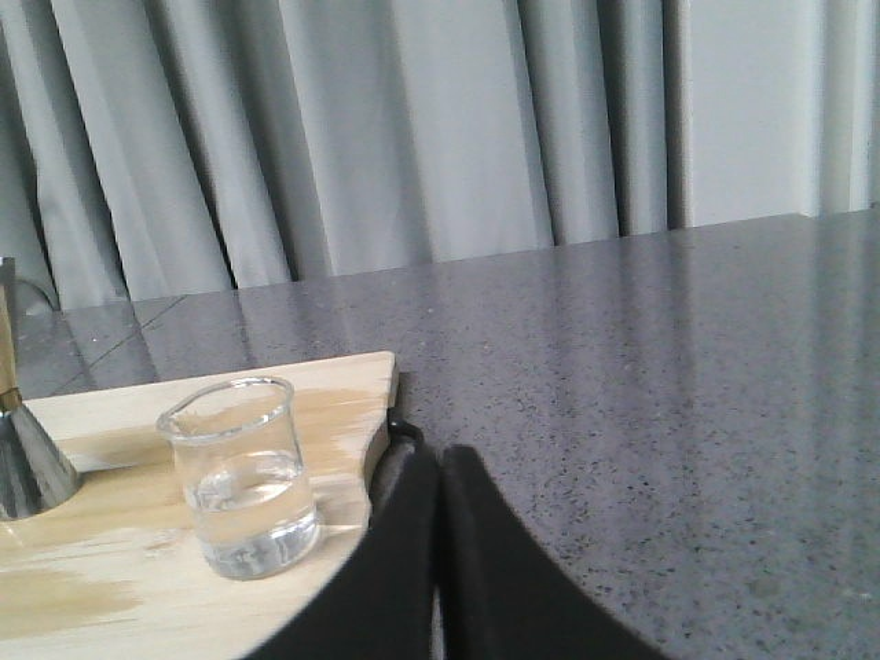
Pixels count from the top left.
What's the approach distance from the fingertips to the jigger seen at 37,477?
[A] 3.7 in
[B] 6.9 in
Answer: [B] 6.9 in
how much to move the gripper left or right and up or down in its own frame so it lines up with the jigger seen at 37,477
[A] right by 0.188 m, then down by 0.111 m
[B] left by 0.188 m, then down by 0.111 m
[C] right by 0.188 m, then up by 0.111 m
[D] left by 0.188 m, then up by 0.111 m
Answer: [B] left by 0.188 m, then down by 0.111 m
